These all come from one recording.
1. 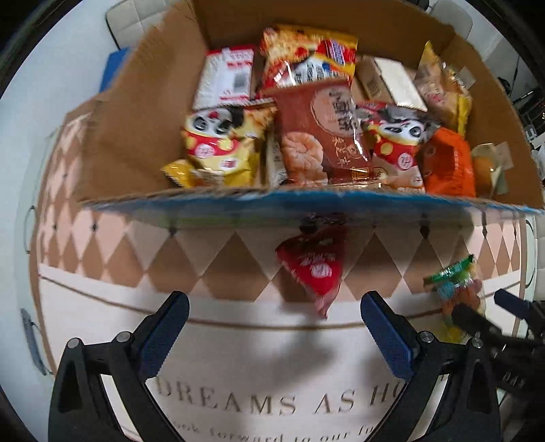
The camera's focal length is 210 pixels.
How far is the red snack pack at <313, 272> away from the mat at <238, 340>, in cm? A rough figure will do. About 9cm.
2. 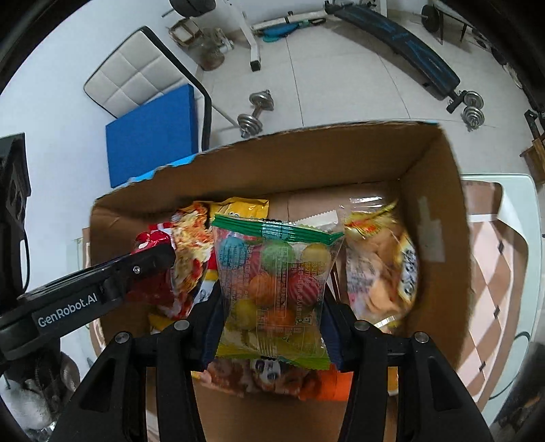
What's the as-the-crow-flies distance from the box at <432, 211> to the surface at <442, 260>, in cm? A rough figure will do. Just about 4cm.
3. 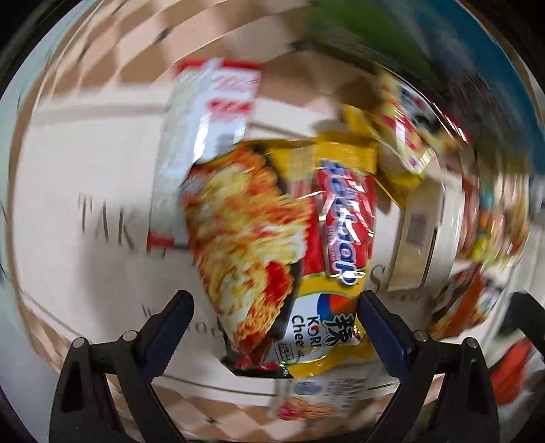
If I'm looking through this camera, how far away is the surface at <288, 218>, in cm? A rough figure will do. That's 10cm.
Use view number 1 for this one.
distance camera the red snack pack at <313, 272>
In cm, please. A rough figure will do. Its depth is about 14cm.
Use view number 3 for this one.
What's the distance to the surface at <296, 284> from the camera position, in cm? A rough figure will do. Roughly 10cm from the viewpoint.
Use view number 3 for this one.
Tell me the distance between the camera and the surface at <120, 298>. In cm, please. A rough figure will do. I'd say 13cm.
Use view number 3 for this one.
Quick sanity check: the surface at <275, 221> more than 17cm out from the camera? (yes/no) No.
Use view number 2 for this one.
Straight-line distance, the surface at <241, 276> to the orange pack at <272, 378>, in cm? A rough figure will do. Approximately 13cm.
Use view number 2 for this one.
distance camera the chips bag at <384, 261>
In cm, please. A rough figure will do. Looks like 14cm.
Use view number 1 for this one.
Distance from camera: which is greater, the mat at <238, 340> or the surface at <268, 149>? The mat at <238, 340> sits farther back.
